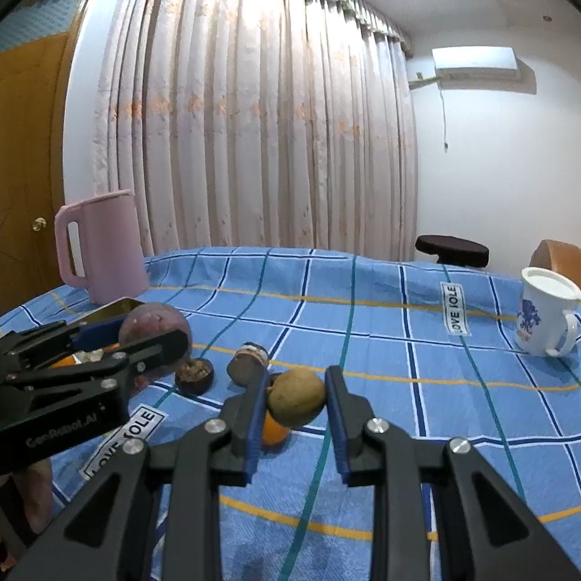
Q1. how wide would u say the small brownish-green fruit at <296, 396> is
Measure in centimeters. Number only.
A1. 2.5

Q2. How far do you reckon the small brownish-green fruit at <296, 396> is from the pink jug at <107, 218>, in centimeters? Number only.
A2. 50.1

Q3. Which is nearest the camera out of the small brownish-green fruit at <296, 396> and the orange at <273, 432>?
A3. small brownish-green fruit

